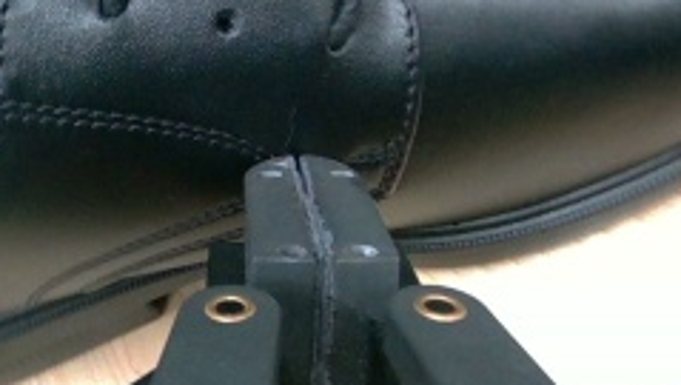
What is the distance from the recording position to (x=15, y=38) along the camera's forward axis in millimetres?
80

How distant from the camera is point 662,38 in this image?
0.14m

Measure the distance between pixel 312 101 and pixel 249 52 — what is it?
13 mm

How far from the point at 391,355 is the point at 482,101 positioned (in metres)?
0.05

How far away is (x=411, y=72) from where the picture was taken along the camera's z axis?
103 mm

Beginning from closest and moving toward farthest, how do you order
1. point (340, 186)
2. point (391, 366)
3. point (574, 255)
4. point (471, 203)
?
point (391, 366), point (340, 186), point (471, 203), point (574, 255)

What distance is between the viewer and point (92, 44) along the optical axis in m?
0.09

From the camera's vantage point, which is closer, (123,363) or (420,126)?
(420,126)

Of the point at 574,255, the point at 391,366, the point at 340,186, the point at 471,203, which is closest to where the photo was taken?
the point at 391,366

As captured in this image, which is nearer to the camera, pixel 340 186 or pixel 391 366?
pixel 391 366

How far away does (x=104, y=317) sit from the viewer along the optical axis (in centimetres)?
15.1

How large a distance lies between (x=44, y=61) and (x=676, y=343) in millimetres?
146

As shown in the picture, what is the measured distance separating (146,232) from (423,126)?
0.05 meters

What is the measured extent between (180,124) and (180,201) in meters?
0.02

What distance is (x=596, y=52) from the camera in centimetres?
11.6

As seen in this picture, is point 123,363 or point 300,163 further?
point 123,363

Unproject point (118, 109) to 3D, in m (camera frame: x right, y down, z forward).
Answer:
(-0.033, -0.012, 0.089)

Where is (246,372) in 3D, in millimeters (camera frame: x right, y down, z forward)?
(-9, 18, 60)

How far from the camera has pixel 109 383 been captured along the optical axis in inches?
6.43

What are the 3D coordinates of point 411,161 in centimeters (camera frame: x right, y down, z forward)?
(1.2, -0.6, 11.6)

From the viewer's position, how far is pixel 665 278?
0.16 m

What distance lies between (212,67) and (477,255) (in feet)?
0.32

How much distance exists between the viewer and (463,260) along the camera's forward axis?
0.541 ft
